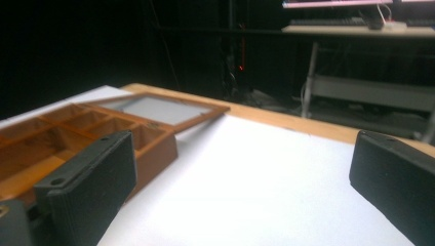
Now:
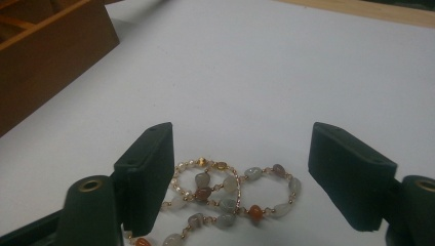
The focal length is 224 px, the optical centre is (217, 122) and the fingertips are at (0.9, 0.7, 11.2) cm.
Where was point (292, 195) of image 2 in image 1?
out of view
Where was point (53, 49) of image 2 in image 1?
[143, 165]
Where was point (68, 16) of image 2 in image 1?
[156, 145]
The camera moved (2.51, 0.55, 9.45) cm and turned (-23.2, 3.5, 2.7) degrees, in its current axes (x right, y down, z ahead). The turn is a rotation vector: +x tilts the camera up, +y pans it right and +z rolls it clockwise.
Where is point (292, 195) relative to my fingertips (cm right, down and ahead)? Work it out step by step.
In image 1: out of view, so can't triangulate
Depth by eye ≈ 13.9 cm
Right of the camera = (x − centre x) × depth / focal length = (292 − 217) × 13.9 / 224 = 4.7 cm
Down from the camera = (y − centre y) × depth / focal length = (195 − 122) × 13.9 / 224 = 4.5 cm
From the fingertips = (right, down, depth) − fingertips = (4.7, 4.5, 13.9) − (0.9, 0.7, 11.2) = (3.8, 3.8, 2.7) cm
If I closed now, would that point be between the fingertips? no
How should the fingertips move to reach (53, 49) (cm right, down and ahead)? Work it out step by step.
In image 1: (143, 165)
Lens distortion: small
Corrected for the turn = (143, 165) rotated by (23.2, -3.5, -2.7) degrees = (127, 77)
Parallax in x = 127 − 53 = 74 px
Pixels from centre = 127 − 217 = -90 px
Depth = (focal length × move right − pixels from centre × move ahead) / parallax = (224 × 2.51 − (-90) × 9.45) / 74 = (562.24 − (-850.5)) / 74 = 1412.74 / 74 = 19.1 cm
Right of the camera = (x − centre x) × depth / focal length = (53 − 217) × 19.1 / 224 = -14.0 cm
Down from the camera = (y − centre y) × depth / focal length = (49 − 122) × 19.1 / 224 = -6.2 cm
From the fingertips = (right, down, depth) − fingertips = (-14.0, -6.2, 19.1) − (0.9, 0.7, 11.2) = (-14.9, -6.9, 7.9) cm
If I closed now, would that point be between the fingertips? no
